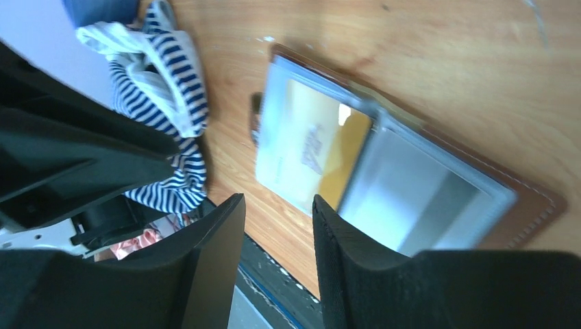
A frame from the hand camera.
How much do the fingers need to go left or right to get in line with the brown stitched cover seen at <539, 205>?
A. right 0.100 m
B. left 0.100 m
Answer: A
